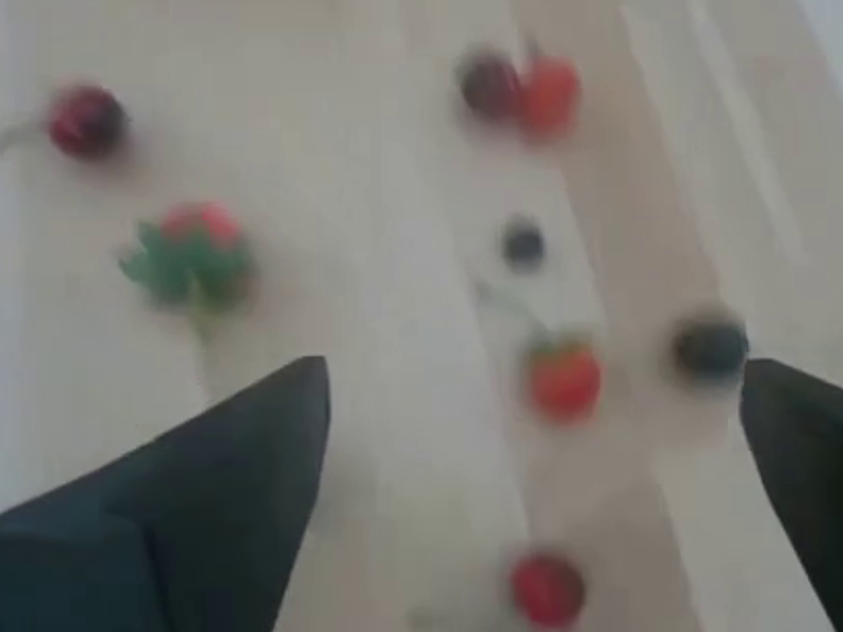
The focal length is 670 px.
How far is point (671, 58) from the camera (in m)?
0.292
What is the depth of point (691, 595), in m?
0.220
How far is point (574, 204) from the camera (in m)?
0.259
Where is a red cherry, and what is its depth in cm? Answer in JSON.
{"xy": [550, 591], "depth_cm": 19.4}
